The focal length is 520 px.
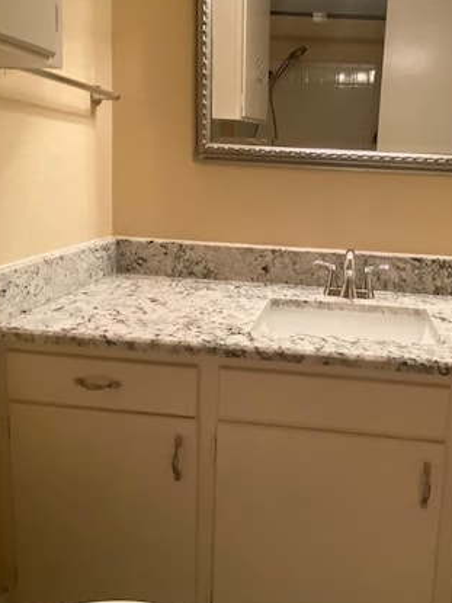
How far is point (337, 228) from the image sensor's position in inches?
60.9

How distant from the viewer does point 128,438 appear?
50.3 inches

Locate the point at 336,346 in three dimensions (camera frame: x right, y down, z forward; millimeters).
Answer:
(248, 93, 1128)

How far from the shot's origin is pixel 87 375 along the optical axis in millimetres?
1267

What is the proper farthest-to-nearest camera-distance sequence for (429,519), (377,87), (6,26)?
(377,87) > (429,519) > (6,26)

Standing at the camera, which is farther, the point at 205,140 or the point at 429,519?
the point at 205,140

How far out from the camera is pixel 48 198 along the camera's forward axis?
4.65 ft

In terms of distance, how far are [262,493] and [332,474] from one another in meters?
0.16

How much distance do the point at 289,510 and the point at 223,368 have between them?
355 millimetres

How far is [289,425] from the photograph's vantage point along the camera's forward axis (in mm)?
1174

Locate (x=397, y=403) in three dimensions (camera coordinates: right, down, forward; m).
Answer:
(0.37, 0.21, 1.10)

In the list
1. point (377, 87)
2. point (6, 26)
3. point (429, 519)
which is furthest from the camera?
point (377, 87)

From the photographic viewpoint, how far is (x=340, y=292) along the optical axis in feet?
4.91

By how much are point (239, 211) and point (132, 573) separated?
0.98m

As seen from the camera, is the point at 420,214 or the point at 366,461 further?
the point at 420,214

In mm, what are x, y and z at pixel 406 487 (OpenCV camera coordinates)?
(402, 399, 1142)

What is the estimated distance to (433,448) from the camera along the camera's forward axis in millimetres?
1106

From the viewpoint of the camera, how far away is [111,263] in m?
1.72

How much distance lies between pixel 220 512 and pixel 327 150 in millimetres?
992

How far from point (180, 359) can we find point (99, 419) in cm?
24

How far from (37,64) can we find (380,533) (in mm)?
1189

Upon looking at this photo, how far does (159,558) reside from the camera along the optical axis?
1.33 meters

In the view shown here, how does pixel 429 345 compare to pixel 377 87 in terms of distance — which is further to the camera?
pixel 377 87
